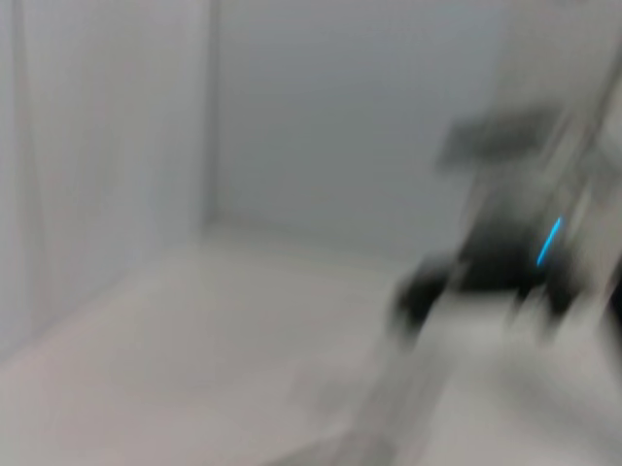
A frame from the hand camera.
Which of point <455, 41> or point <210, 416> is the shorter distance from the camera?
point <210, 416>
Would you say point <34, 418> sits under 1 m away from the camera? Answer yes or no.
Yes
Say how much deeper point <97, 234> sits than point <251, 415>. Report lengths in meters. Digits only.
0.136
